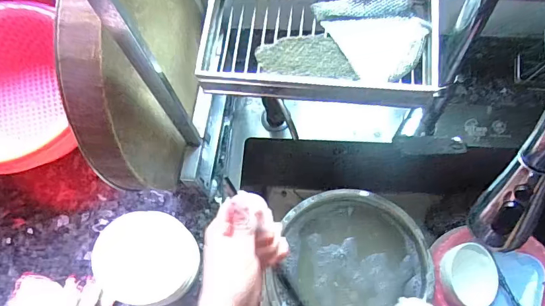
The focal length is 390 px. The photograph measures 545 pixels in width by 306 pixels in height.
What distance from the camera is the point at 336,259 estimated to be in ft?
2.181

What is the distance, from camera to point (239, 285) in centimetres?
33.5

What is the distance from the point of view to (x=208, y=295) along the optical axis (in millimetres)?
338

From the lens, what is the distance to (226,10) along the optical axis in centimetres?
51.8

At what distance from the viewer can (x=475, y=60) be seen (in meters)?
0.611

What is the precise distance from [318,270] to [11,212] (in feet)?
1.610

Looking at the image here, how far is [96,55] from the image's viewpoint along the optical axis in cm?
35.6

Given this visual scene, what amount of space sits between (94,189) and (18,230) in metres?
0.125

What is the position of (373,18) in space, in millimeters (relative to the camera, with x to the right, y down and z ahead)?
(124, -162, 490)

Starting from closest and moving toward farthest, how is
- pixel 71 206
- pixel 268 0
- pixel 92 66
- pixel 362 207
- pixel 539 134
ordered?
pixel 539 134, pixel 92 66, pixel 268 0, pixel 71 206, pixel 362 207

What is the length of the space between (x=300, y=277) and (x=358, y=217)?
15.4 centimetres

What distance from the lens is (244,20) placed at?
1.667 ft

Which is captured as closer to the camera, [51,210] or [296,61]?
[296,61]

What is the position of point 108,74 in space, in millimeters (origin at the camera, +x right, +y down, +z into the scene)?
(-145, -68, 368)

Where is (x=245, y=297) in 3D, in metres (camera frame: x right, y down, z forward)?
(-0.023, 0.127, 0.337)

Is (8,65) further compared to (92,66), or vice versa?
(8,65)

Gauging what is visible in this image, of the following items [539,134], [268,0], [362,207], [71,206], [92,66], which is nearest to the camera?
[539,134]

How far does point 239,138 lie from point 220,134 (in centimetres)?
3.4

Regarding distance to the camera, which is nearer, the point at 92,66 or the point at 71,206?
the point at 92,66

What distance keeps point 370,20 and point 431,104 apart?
13.9cm

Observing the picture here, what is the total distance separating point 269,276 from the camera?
660 millimetres

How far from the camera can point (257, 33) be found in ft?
1.640

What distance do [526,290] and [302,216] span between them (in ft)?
1.297
